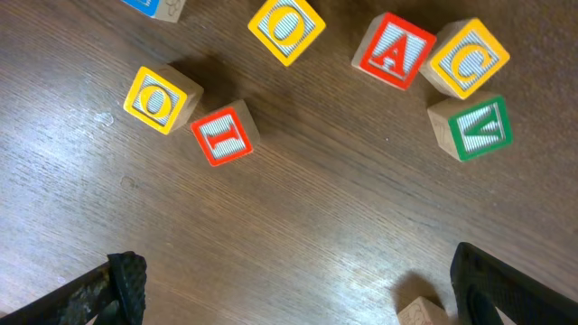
Ranking the objects by how close they appear to the image's bottom edge, closest first, does the block at pixel (x=396, y=45) rank above the red-lettered cube at pixel (x=226, y=131)?
=> no
Placing a thin print of this photo face down on a lightbox and looking down through the paper, which side would the block at pixel (x=396, y=45) appear on: left or right?
=> left
Suppose the block at pixel (x=396, y=45) is dragged straight away from the red-lettered cube at pixel (x=226, y=131). Which way does it move in the camera's view, left or right?
=> right
